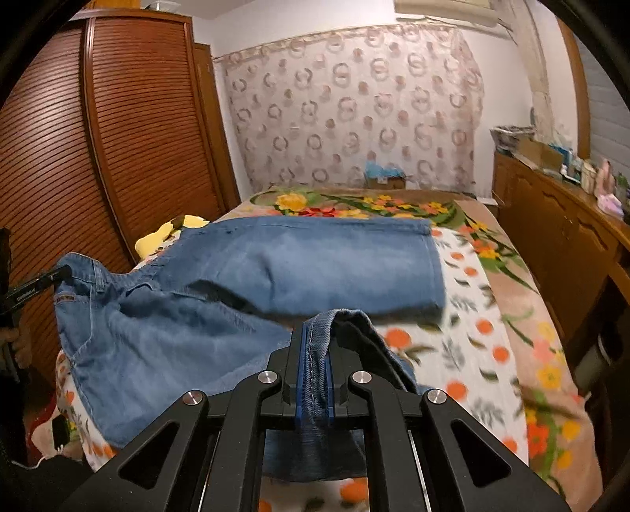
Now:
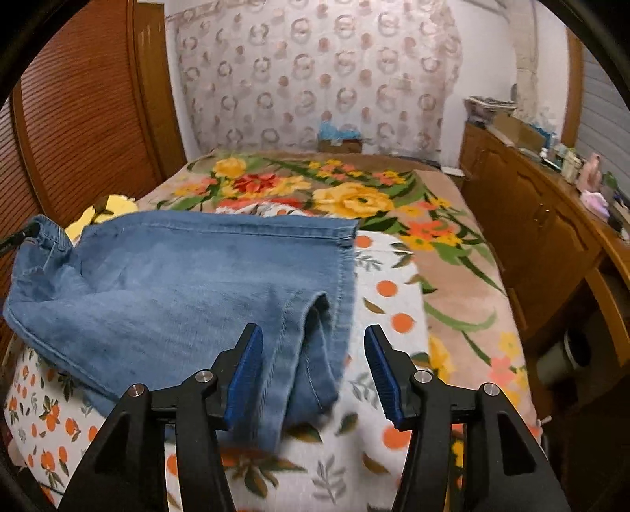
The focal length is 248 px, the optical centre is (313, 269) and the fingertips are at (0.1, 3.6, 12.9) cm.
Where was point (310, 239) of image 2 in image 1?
[403, 231]
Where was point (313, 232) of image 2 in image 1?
[404, 227]
